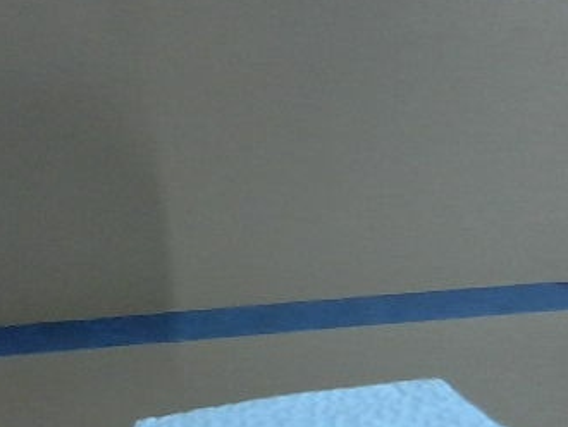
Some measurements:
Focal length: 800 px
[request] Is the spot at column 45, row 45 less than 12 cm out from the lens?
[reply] no
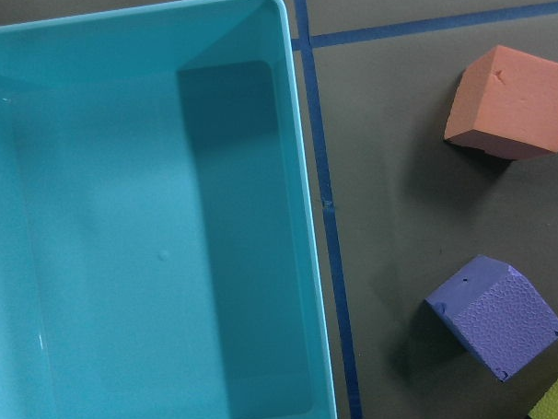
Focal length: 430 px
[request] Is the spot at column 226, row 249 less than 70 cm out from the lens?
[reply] yes
